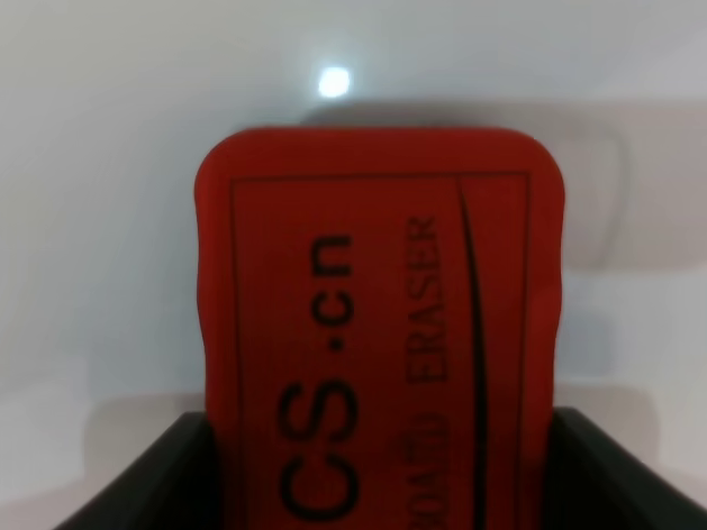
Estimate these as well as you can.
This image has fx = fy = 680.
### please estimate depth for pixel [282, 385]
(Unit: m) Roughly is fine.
Roughly 0.10 metres.

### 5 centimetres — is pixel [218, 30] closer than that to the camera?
nope

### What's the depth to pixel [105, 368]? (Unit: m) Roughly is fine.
About 0.12 metres.

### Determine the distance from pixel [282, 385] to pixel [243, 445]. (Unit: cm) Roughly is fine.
Around 1 centimetre.

